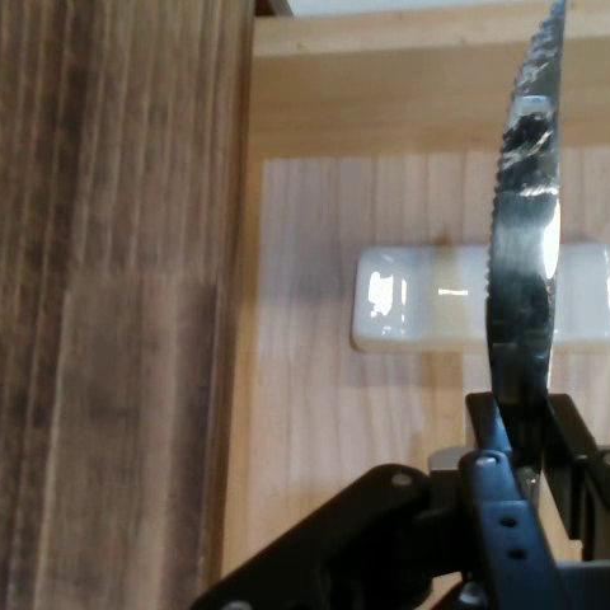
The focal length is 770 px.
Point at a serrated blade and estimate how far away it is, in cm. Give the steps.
Pixel: (524, 254)
Edge pixels: (492, 228), (558, 233)
Apparent size = sqrt((558 - 492)^2 + (233 - 228)^2) = 66 px
Real size: about 1.3 cm
Depth = focal length * real size / apparent size = 770 * 1.3 / 66 = 15.2 cm
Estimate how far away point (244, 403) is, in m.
0.33
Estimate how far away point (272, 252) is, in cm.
34.6
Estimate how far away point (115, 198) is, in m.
0.24
